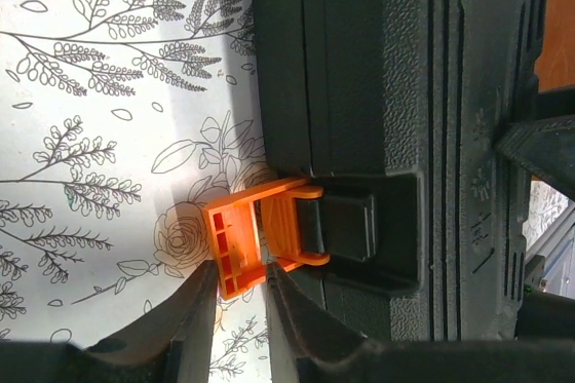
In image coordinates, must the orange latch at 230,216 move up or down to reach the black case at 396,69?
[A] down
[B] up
[B] up
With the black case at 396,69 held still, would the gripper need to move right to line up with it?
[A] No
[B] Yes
[B] Yes
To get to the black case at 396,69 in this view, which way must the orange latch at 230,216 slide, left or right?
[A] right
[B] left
[A] right
